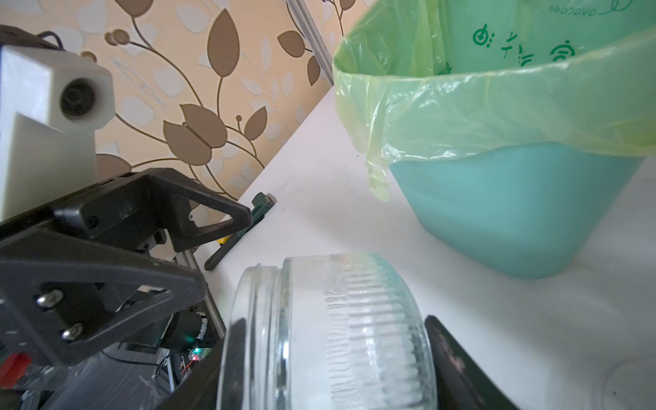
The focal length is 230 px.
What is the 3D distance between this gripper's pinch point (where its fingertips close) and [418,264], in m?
0.27

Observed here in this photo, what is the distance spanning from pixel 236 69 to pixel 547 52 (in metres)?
0.69

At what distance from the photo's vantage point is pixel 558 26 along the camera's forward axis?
0.22 meters

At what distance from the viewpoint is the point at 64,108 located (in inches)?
5.08

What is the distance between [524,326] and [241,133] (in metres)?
0.76

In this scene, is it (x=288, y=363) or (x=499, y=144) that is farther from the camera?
(x=499, y=144)

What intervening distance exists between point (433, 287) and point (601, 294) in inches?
6.13

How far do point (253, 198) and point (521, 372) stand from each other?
24.60 inches

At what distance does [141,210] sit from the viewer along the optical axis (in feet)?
0.61

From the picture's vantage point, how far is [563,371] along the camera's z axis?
212mm

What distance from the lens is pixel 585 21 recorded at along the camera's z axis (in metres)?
0.20

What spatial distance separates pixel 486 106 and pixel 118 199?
23.7cm

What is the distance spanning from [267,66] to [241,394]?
2.623ft

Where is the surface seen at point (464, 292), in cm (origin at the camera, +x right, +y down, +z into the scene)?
(16.2, 10.6, 28.5)

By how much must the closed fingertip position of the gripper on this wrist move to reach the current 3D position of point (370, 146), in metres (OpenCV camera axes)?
(0.026, -0.087, 0.068)

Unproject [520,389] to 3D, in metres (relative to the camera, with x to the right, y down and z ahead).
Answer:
(0.179, 0.169, 0.220)

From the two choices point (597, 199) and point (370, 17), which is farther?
point (370, 17)

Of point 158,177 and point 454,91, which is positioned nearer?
point 454,91

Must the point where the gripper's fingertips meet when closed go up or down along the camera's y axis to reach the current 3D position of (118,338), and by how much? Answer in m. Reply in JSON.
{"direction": "down", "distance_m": 0.024}

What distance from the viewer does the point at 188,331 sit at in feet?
1.41

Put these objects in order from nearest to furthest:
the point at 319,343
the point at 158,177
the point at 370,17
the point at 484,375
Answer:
the point at 484,375
the point at 319,343
the point at 158,177
the point at 370,17

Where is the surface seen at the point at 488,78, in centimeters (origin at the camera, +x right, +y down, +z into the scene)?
(6.8, -5.0, 10.1)

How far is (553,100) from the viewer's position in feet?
0.30

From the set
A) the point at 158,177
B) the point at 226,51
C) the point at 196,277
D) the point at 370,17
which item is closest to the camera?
the point at 196,277

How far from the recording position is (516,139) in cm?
11.0

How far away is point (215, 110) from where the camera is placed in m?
0.66

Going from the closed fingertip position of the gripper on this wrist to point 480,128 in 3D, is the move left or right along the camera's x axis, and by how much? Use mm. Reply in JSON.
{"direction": "right", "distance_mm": 74}
